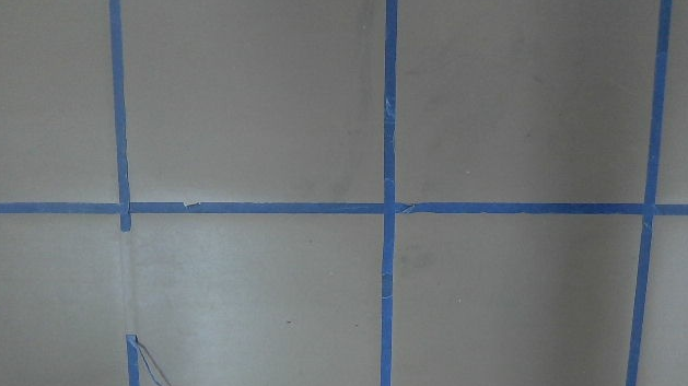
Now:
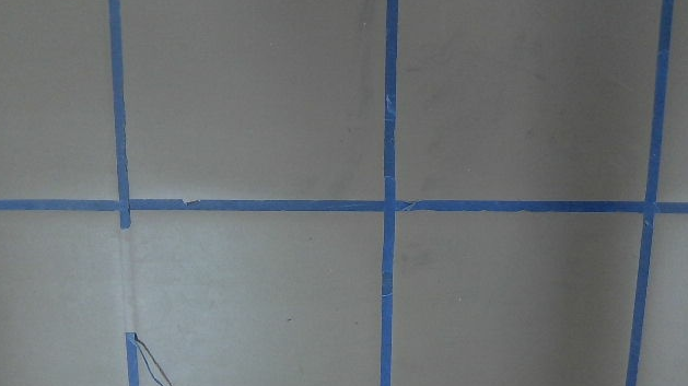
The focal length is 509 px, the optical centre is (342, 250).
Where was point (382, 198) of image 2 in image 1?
[382, 200]
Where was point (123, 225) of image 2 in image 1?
[123, 228]
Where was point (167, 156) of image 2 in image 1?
[168, 159]
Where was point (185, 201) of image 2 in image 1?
[185, 204]
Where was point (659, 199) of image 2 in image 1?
[658, 201]
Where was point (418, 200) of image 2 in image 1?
[417, 202]
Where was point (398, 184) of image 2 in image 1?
[398, 186]
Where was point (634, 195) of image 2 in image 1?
[634, 197]
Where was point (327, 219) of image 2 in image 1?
[327, 221]
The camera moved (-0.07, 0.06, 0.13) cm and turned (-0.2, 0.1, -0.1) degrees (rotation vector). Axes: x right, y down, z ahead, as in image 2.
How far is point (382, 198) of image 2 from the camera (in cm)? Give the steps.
Same point in image 1: (382, 200)
Lens distortion: small
Without the rotation = (382, 200) rotated by (0.2, -0.1, 0.1) degrees = (381, 198)
Parallax in x = 381 − 382 = -1 px, too small to triangulate
Estimated depth ≈ 46.6 cm
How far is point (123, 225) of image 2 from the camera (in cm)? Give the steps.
Same point in image 1: (123, 228)
Lens distortion: small
Without the rotation = (123, 228) rotated by (0.2, -0.1, 0.1) degrees = (122, 226)
Parallax in x = 122 − 123 = -1 px, too small to triangulate
Estimated depth ≈ 47.5 cm
